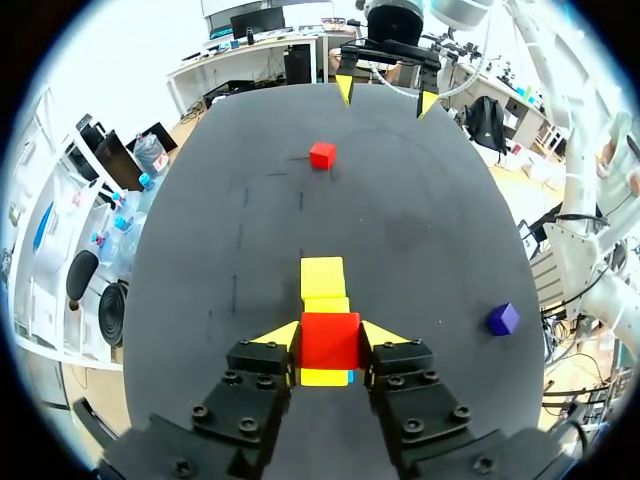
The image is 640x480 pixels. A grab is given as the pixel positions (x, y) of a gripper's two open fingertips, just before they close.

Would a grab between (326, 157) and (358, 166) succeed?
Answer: No

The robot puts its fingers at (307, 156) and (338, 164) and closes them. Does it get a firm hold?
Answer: Yes

